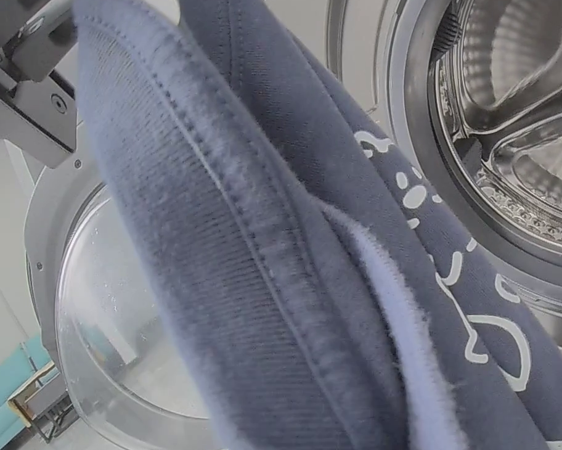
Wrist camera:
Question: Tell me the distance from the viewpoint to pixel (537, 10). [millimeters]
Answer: 310

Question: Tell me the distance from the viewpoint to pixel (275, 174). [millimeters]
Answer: 67

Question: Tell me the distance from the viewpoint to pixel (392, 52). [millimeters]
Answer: 240

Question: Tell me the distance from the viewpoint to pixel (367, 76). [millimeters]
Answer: 284

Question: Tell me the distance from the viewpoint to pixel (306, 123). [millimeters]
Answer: 86

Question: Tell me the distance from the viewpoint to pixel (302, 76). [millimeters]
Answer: 88

